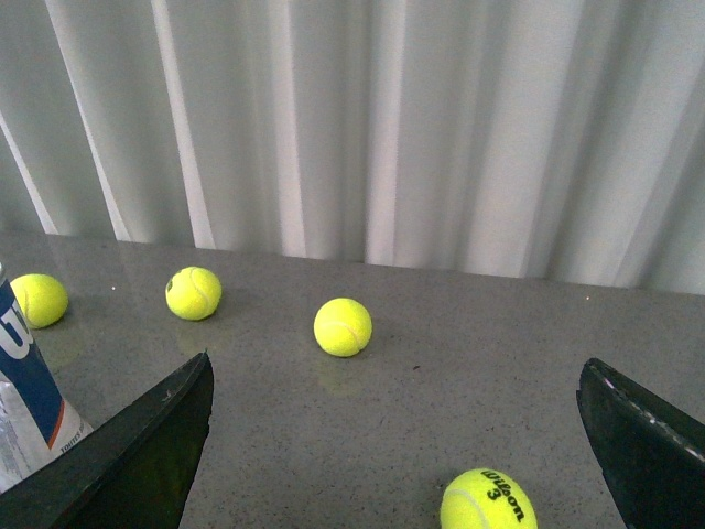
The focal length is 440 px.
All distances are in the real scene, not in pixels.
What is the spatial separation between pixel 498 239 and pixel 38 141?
72.0cm

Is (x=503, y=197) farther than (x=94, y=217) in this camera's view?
No

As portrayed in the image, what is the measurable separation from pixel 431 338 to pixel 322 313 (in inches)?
5.69

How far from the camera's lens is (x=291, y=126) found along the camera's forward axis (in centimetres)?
59.4

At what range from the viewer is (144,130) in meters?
0.65

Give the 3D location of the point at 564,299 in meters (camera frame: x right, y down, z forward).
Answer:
(0.306, 0.043, 0.631)

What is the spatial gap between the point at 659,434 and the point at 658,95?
1.985 ft

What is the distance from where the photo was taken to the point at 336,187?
65.1cm

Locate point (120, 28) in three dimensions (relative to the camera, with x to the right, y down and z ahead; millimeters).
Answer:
(-306, -318, 572)

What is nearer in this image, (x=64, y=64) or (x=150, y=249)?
(x=64, y=64)

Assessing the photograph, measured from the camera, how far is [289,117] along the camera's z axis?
590 mm

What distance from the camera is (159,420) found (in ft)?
0.25

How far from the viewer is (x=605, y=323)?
584mm

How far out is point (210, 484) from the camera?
14.73 inches

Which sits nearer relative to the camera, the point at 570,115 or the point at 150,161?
the point at 570,115

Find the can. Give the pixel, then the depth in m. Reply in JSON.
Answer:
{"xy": [28, 398], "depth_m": 0.267}

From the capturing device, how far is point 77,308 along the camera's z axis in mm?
587
